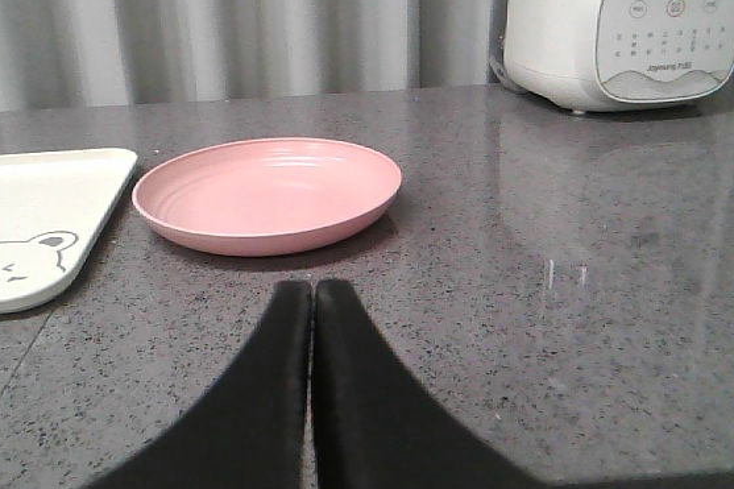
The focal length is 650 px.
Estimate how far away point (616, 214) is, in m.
0.460
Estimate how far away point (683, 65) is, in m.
0.636
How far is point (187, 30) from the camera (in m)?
0.831
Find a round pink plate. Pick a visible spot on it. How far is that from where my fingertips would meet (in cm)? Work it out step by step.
Where the fingertips would meet: at (315, 330), depth ≈ 12.0 cm
Round pink plate: at (272, 195), depth ≈ 50.4 cm
Forward = object depth − fingertip depth = 50.4 − 12.0 = 38.4 cm
Right of the fingertips ≈ -3.3 cm
Down from the fingertips ≈ -0.8 cm
Total distance = √(forward² + right² + down²) = √(38.4² + (-3.3)² + (-0.8)²) = 38.5 cm
